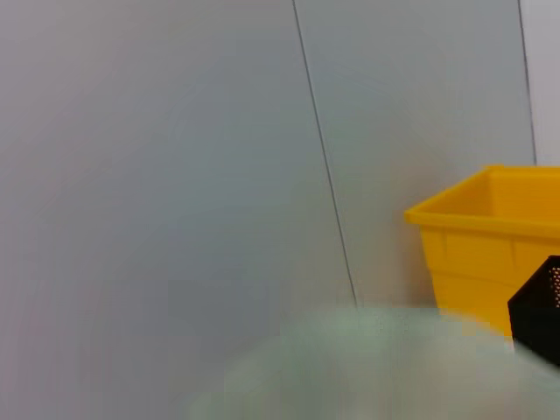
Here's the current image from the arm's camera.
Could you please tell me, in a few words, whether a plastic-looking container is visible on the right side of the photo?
Yes, there is one.
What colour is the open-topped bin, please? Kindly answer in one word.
Yellow
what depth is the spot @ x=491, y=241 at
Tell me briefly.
The spot @ x=491, y=241 is at a depth of 42.3cm.
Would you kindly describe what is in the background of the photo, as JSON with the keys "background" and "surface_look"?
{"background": "plain grey panels with thin dark seams", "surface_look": "smooth"}
